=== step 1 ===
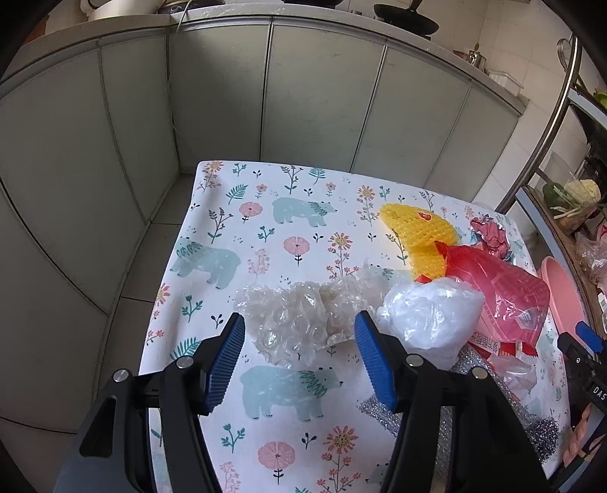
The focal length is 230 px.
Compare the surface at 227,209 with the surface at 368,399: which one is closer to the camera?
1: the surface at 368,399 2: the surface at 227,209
1
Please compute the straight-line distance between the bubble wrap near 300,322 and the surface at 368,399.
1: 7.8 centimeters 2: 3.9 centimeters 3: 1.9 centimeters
1
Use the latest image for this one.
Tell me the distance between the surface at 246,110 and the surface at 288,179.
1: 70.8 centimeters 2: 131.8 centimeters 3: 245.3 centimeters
1
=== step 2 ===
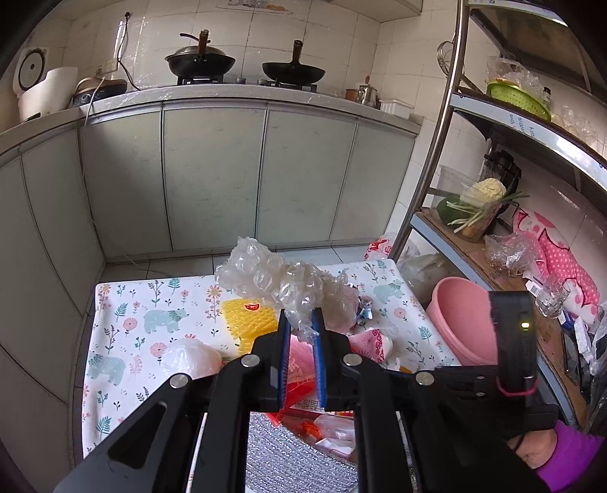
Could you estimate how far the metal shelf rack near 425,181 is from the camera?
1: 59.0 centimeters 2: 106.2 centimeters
1
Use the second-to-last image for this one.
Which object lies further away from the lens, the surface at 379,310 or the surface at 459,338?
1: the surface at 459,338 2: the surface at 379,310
2
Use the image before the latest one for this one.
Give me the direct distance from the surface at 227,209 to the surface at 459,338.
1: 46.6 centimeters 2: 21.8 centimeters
2
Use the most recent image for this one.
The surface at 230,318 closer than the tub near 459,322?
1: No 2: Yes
2
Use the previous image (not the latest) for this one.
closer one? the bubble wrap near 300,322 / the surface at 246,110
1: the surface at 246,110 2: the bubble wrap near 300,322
2
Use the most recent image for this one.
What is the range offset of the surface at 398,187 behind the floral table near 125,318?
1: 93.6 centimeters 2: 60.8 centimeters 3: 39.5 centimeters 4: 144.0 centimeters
1
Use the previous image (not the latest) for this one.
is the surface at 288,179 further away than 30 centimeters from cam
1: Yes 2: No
2
